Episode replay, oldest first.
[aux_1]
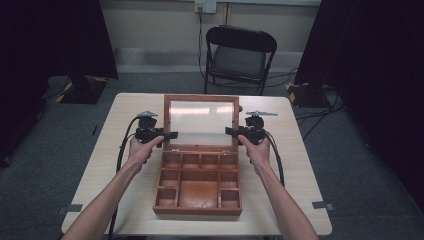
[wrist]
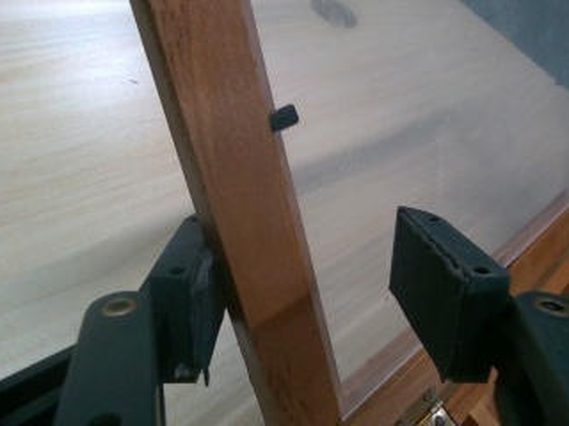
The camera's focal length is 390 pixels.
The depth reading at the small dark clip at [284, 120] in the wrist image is 3.2 inches.
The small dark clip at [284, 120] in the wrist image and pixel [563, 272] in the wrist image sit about 6.9 inches from each other.
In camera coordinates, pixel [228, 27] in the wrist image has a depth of 2.9 inches.
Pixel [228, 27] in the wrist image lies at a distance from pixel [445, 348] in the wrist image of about 3.0 inches.
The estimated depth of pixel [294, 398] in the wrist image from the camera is 3.6 inches.
